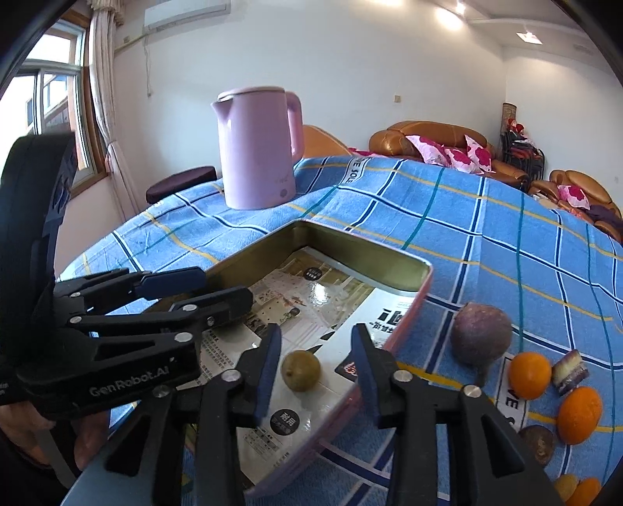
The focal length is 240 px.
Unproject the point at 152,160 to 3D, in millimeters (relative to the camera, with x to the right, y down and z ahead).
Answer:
(-1469, -974, 1644)

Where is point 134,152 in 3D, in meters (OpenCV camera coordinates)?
(-1.623, -1.044, 1.507)

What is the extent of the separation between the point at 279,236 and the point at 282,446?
187 millimetres

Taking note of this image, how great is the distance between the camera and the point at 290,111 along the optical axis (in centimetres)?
40.1

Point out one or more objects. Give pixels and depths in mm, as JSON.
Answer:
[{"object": "small olive-green round fruit", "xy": [301, 370], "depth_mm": 136}, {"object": "dull purple round fruit", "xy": [481, 334], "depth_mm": 124}, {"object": "shallow pink-rimmed metal tray", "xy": [409, 280], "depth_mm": 194}]

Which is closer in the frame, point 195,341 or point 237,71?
point 195,341

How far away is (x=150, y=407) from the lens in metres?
0.053

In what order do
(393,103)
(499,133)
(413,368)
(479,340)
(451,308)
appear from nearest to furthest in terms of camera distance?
1. (479,340)
2. (413,368)
3. (451,308)
4. (393,103)
5. (499,133)

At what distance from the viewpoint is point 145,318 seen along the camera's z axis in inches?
3.36

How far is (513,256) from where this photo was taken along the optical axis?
0.239 meters

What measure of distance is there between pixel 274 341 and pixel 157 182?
7.010 feet

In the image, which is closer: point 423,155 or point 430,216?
point 430,216

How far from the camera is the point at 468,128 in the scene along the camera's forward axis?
2.443 metres

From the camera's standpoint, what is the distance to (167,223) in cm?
35.4

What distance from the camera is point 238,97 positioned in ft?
0.941

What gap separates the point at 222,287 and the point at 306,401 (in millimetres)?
123

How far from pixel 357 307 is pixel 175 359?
15.7 centimetres

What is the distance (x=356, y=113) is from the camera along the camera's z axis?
6.802ft
